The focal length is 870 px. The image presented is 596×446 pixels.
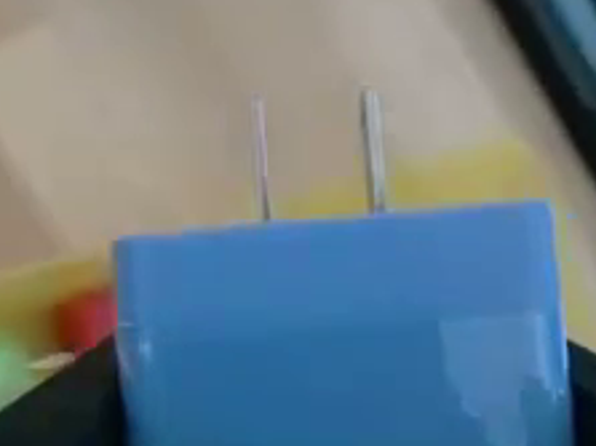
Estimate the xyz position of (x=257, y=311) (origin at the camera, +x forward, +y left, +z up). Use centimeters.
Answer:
(8.2, 0.4, -0.8)

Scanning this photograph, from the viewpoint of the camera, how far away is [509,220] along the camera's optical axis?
85 mm

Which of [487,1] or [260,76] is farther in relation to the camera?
[487,1]

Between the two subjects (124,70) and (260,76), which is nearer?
(124,70)

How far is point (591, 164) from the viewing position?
0.428 m

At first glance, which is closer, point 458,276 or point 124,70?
point 458,276

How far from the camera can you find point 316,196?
0.345 metres

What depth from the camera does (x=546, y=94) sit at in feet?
1.391

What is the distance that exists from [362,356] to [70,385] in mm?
30

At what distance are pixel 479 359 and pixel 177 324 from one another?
2.9 centimetres

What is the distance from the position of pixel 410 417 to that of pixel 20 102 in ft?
0.794

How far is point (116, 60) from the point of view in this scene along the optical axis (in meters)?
0.313

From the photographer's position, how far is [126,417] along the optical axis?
0.086 metres

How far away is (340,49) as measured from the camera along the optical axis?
1.202 feet

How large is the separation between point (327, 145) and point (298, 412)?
27.6cm

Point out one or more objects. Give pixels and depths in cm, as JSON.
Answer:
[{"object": "light-blue plug block", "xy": [332, 415], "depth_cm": 8.1}]

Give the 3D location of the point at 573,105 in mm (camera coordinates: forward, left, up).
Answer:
(420, -131, 56)

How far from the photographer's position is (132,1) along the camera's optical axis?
0.321 metres
